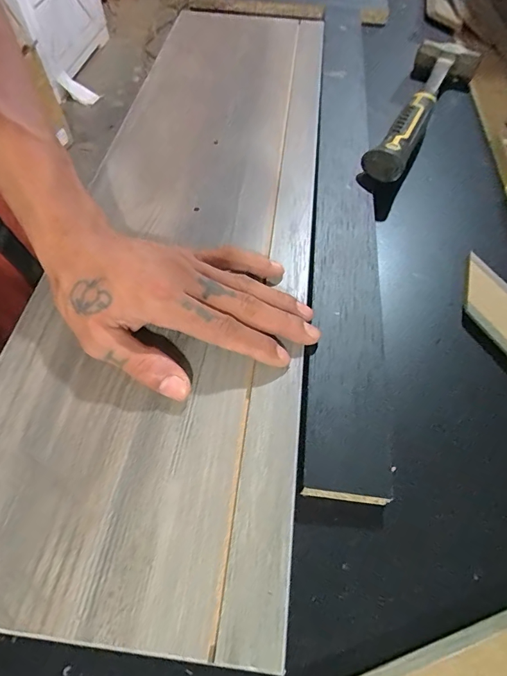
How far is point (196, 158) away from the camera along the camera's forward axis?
383 millimetres

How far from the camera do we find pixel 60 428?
0.236m

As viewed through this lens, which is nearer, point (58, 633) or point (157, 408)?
point (58, 633)

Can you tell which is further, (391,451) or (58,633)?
(391,451)

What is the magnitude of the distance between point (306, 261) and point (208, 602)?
227 mm

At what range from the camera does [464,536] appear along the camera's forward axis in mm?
220

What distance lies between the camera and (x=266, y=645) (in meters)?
0.182

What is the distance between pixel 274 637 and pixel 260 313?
170mm

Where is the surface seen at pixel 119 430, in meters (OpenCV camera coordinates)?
(-0.079, 0.054, 0.235)

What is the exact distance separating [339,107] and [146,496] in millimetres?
406

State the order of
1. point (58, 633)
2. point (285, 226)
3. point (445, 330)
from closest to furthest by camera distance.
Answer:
point (58, 633) < point (445, 330) < point (285, 226)

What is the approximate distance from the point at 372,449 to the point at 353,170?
257mm

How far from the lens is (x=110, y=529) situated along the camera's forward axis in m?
0.206

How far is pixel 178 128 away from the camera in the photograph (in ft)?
1.326

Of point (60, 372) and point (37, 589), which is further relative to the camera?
point (60, 372)

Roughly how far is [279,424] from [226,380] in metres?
0.045

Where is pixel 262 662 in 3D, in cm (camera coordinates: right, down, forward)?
(0.4, 14.5, 17.9)

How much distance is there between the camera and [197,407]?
24.4cm

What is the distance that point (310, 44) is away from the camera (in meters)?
0.510

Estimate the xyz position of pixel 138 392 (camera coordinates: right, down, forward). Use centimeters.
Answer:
(-7.1, 3.3, 24.8)

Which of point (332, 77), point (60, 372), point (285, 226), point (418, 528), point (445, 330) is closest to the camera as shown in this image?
point (418, 528)

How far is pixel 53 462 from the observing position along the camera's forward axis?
0.226 metres

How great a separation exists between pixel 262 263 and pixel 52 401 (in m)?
0.166
